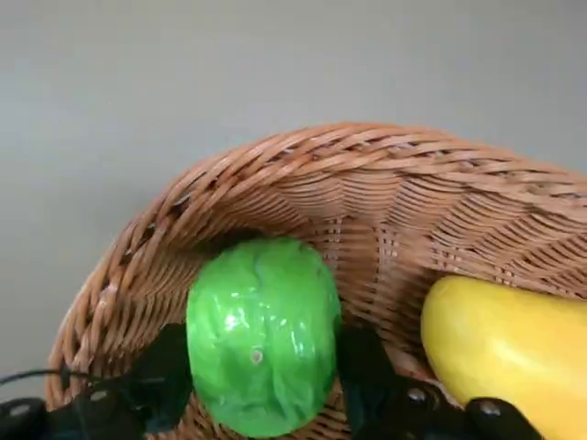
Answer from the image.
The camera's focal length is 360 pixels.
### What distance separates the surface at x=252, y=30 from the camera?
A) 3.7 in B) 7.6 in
B

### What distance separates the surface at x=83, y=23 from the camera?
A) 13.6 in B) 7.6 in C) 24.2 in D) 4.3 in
B

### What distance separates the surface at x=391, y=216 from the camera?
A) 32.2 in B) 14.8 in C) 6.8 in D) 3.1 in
C

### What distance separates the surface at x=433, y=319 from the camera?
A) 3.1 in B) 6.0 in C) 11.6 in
B

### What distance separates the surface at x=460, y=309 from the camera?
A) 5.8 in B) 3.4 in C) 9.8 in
A

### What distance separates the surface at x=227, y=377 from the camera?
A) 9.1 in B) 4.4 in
B

